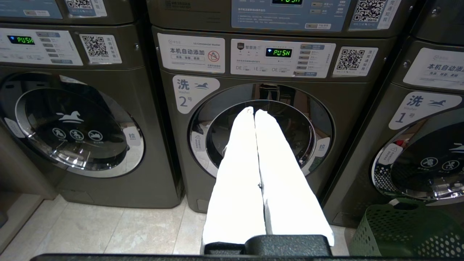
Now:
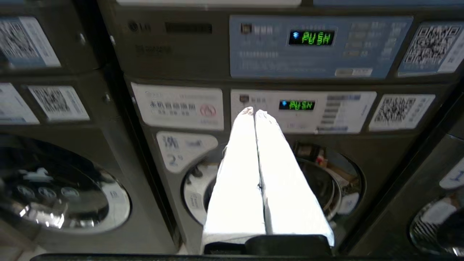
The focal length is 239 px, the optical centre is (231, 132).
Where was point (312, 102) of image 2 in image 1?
[290, 50]
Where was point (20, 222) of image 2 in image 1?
[49, 163]
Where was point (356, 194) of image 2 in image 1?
[327, 138]
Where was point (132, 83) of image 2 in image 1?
[158, 33]
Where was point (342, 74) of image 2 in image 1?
[309, 27]
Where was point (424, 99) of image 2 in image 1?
[370, 51]
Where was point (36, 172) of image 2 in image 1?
[70, 114]
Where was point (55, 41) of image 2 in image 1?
out of view
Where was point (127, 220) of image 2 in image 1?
[139, 163]
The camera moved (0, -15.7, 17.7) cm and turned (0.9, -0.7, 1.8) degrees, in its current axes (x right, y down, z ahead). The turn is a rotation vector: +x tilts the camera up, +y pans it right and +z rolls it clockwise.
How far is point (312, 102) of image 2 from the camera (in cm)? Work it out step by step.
Same point in image 1: (290, 50)
Lens distortion: small
Corrected for the turn = (290, 50) rotated by (-0.9, 0.7, -1.8) degrees = (290, 52)
Parallax in y = 52 - 102 = -50 px
Pixels from centre = 52 - 132 = -80 px
Depth = (focal length × move down - pixels from centre × move ahead) / parallax = (239 × (-15.7) - (-80) × 17.7) / (-50) = (-3752.3 - (-1416)) / (-50) = -2336.3 / (-50) = 46.7 cm
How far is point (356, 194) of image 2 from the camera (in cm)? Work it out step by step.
Same point in image 1: (327, 138)
Lens distortion: small
Corrected for the turn = (327, 138) rotated by (-0.9, 0.7, -1.8) degrees = (331, 139)
Parallax in y = 139 - 194 = -55 px
Pixels from centre = 139 - 132 = 7 px
Depth = (focal length × move down - pixels from centre × move ahead) / parallax = (239 × (-15.7) - 7 × 17.7) / (-55) = (-3752.3 - 123.9) / (-55) = -3876.2 / (-55) = 70.5 cm
